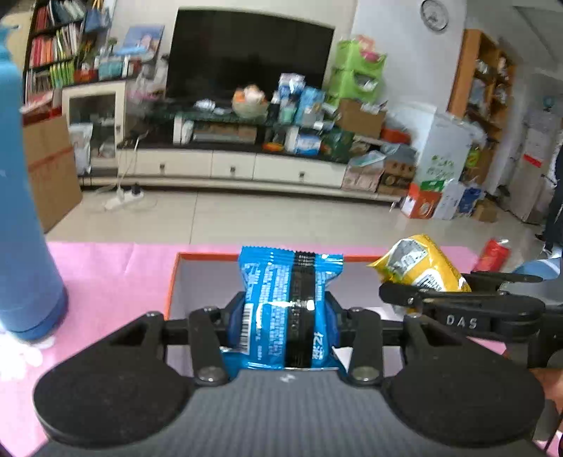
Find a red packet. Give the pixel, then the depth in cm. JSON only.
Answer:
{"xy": [493, 255], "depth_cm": 44.0}

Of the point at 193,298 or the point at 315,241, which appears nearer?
the point at 193,298

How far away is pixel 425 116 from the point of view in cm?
156.4

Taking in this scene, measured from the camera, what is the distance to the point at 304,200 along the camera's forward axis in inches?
64.73

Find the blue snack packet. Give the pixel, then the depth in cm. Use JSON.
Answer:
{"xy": [282, 309], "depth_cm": 12.5}

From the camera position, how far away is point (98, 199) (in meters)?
1.197

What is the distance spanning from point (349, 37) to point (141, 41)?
5.292 feet

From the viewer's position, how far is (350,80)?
5.161ft

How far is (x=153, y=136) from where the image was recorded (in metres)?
1.320

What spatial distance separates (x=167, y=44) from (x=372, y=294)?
2084mm

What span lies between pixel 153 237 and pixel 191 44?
1.206 m

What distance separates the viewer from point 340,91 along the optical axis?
1.625m

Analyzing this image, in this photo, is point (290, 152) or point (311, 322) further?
point (290, 152)

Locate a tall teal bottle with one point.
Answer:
(21, 211)

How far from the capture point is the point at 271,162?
1.453 m

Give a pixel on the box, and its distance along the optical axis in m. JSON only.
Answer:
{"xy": [197, 278], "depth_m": 0.267}

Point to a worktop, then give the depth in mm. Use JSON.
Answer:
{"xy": [116, 281], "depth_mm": 313}

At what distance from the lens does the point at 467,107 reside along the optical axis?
1936mm

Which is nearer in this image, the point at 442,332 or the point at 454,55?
the point at 442,332

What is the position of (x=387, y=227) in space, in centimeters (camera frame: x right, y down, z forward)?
(61.3, -3.8, 157.8)

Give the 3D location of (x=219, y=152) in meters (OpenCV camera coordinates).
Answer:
(-0.388, -0.441, 1.348)

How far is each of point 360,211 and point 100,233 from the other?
1518 millimetres
